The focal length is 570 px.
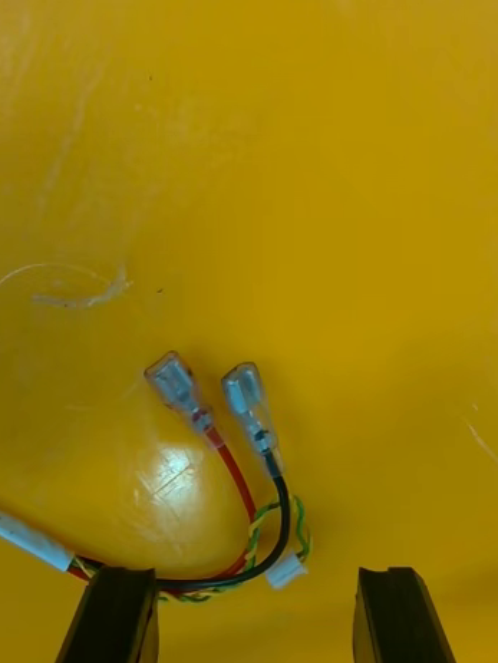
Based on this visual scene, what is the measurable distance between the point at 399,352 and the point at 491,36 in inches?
2.15

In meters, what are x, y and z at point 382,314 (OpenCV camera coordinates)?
(0.024, -0.003, 0.103)

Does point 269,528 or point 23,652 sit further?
point 23,652

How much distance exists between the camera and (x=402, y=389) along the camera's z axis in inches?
4.37

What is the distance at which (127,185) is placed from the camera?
9.4cm

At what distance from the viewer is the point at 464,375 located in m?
0.109

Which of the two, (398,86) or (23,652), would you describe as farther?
(23,652)

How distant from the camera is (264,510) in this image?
12.7cm

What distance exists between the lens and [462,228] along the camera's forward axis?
0.095 m

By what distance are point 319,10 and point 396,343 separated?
0.058 meters

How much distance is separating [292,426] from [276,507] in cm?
2.2

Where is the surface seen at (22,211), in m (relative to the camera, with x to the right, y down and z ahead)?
(-0.039, -0.021, 0.097)

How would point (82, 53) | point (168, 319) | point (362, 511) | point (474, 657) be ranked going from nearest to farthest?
1. point (82, 53)
2. point (168, 319)
3. point (362, 511)
4. point (474, 657)

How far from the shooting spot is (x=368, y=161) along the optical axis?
0.090 m

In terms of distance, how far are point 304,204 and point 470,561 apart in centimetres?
9.4

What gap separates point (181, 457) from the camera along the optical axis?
0.397 feet

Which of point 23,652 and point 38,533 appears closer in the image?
point 38,533

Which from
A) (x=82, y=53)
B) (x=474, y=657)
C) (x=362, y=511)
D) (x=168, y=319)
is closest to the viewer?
(x=82, y=53)

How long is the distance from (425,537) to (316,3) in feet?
0.364

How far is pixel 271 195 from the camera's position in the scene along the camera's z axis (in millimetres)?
94

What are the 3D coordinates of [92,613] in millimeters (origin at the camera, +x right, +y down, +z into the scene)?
(-25, 45, 91)

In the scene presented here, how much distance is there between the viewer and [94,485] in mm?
126

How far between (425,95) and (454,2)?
13 millimetres
